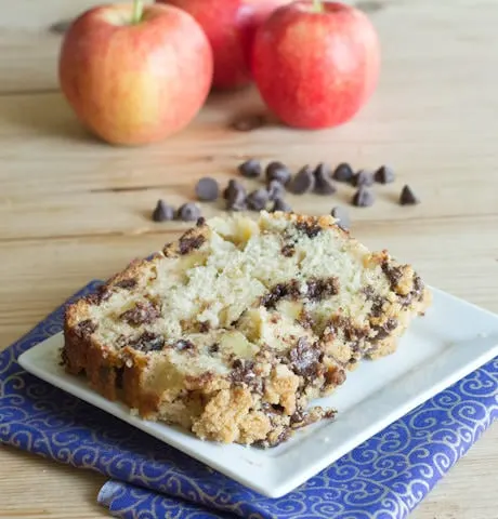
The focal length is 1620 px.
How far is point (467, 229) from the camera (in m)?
0.676
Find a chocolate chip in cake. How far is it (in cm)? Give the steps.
Location: (305, 359)
Edges: (301, 337), (310, 377)
Apparent size = sqrt((310 - 301)^2 + (377 - 337)^2) = 41 px
Physical size: about 1.3 cm
Distance from the camera = focal length * physical size / apparent size = 1620 * 1.3 / 41 = 51.4 cm
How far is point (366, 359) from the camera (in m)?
0.550
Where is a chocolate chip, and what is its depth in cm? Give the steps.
Location: (141, 314)
Edges: (120, 318), (158, 310)
Apparent size = sqrt((158 - 120)^2 + (318 - 310)^2) = 39 px
Physical size: about 1.3 cm
Distance from the camera = focal length * physical size / apparent size = 1620 * 1.3 / 39 = 54.0 cm
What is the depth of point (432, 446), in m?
0.520
